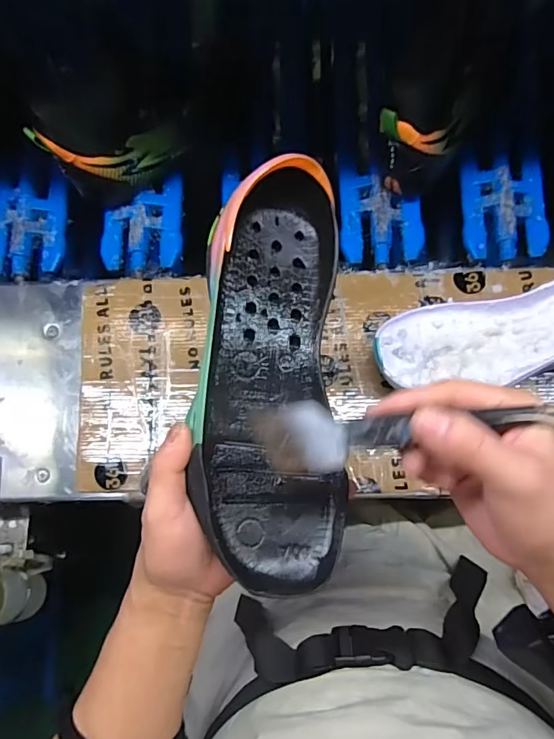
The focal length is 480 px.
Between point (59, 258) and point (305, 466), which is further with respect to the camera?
point (59, 258)

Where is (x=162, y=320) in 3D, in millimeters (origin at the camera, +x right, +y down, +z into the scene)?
(-120, -46, 530)

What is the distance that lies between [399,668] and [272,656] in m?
0.099

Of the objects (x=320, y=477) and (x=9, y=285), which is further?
(x=9, y=285)

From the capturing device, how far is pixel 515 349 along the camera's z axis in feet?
1.544

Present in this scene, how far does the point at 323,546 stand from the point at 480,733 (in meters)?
0.148

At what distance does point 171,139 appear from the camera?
1.929ft

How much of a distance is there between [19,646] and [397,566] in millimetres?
875

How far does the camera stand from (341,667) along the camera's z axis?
314 mm

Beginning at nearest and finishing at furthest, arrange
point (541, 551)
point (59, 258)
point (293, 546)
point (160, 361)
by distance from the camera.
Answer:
point (541, 551) < point (293, 546) < point (160, 361) < point (59, 258)

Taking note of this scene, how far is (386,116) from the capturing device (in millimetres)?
490

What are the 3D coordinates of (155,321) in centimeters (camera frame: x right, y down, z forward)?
(-12.8, -4.5, 53.0)

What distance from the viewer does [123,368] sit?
1.700 ft

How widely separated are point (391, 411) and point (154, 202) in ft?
1.555

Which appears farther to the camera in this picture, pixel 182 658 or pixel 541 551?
pixel 182 658

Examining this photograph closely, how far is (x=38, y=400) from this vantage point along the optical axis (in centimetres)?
52.9

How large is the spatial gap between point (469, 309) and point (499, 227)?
0.148 meters

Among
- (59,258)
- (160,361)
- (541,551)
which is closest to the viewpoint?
(541,551)

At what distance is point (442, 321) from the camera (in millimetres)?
481

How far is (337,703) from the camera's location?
285 millimetres

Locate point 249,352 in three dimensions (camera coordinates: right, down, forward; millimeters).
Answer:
(-18, -8, 335)

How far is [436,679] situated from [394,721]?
0.054 meters

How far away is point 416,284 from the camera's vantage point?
1.698 ft
